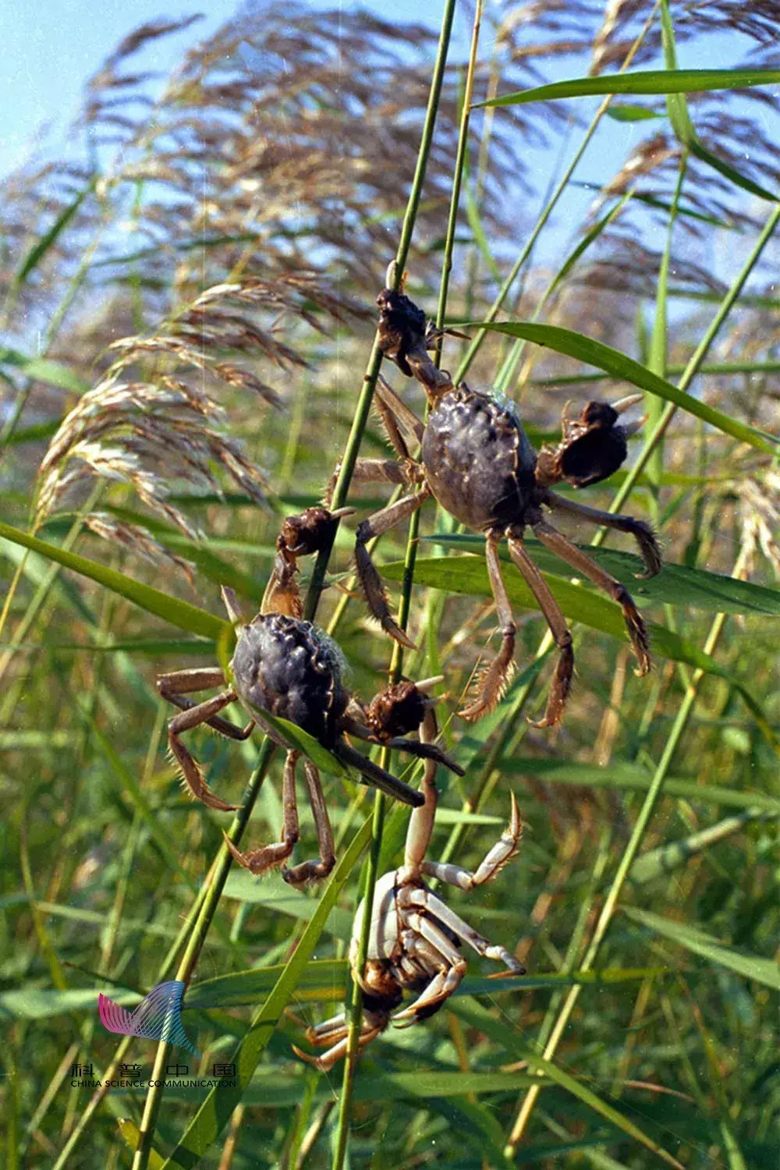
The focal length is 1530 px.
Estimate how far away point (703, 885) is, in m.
1.099
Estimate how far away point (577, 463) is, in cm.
53.6
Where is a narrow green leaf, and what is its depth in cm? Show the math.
Pixel: (332, 980)
Endpoints: (0, 998), (660, 970)
Size in the image = sqrt((660 - 0)**2 + (998 - 970)**2) = 661 px
Real size ~ 26.4 cm
Depth = focal length * real size / size in the image = 1530 * 26.4 / 661 = 61.1 cm
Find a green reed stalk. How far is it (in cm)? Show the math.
Pixel: (410, 540)
Endpoints: (337, 1163), (452, 0)
Size in the image = sqrt((452 - 337)**2 + (1163 - 0)**2) = 1169 px
Real size ~ 42.0 cm
Depth = focal length * real size / size in the image = 1530 * 42.0 / 1169 = 55.0 cm
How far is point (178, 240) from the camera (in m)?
1.004
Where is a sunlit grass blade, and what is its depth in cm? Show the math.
Pixel: (693, 845)
Endpoints: (629, 877), (775, 803)
Size in the image = sqrt((775 - 629)**2 + (877 - 803)**2) = 164 px
Real size ~ 10.1 cm
Depth = focal length * real size / size in the image = 1530 * 10.1 / 164 = 94.2 cm
